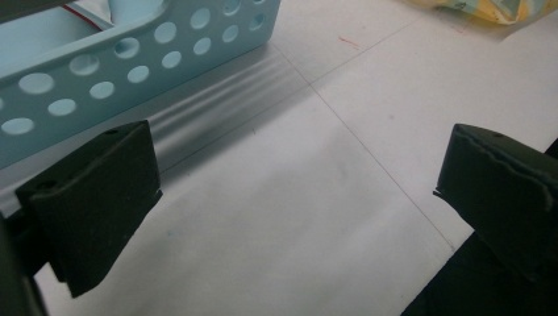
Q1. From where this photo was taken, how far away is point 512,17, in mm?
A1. Roughly 187 millimetres from the viewpoint.

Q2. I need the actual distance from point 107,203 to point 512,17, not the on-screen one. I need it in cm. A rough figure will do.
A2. ~25 centimetres

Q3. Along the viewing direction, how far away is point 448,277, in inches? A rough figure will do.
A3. Approximately 5 inches.

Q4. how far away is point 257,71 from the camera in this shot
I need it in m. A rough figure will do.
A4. The camera is 0.15 metres from point 257,71.

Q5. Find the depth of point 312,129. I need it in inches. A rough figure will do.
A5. Roughly 6 inches from the viewpoint.

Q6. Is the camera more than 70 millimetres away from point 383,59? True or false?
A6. true

